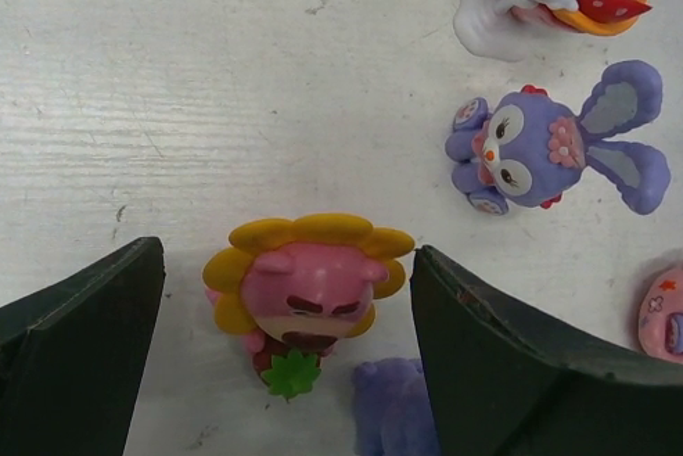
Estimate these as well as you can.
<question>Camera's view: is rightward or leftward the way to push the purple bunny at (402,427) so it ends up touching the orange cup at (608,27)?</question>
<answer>rightward</answer>
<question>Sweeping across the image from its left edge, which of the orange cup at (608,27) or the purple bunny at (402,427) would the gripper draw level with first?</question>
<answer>the purple bunny</answer>
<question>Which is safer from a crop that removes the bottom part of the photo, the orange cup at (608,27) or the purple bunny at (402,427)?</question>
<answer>the orange cup</answer>
